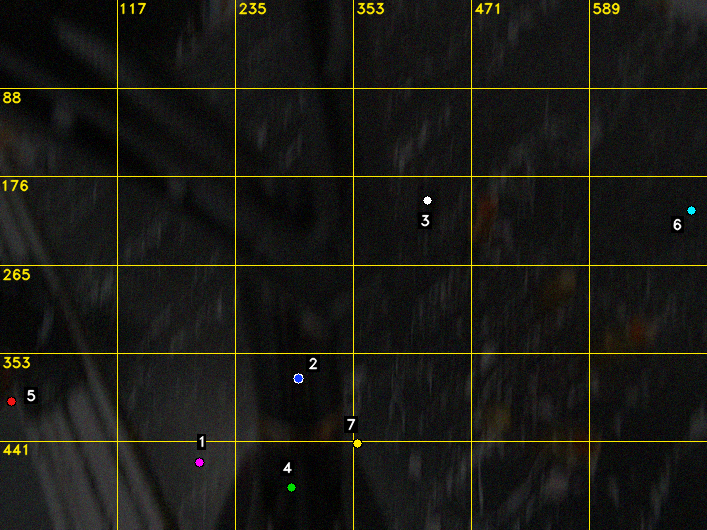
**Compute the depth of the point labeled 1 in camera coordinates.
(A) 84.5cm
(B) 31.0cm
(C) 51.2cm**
B

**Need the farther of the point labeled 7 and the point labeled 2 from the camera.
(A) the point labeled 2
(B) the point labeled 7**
B

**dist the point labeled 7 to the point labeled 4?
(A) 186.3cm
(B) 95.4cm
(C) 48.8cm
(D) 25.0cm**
D

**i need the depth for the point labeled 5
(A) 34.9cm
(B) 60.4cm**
A

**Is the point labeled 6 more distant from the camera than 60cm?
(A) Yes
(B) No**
B

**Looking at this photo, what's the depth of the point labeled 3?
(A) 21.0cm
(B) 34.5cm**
B

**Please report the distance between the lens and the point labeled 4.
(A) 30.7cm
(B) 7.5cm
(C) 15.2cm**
B

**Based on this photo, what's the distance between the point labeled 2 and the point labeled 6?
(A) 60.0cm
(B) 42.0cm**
B

